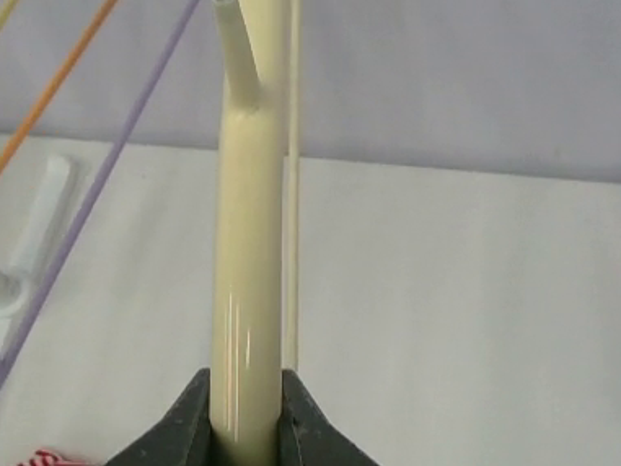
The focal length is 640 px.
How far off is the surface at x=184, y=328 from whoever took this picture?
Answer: 627mm
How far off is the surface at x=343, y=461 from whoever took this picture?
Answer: 88mm
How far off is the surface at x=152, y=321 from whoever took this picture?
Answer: 635mm
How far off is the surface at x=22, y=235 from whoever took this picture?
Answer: 692mm
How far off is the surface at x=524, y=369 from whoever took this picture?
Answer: 575mm
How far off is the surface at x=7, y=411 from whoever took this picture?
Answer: 595mm
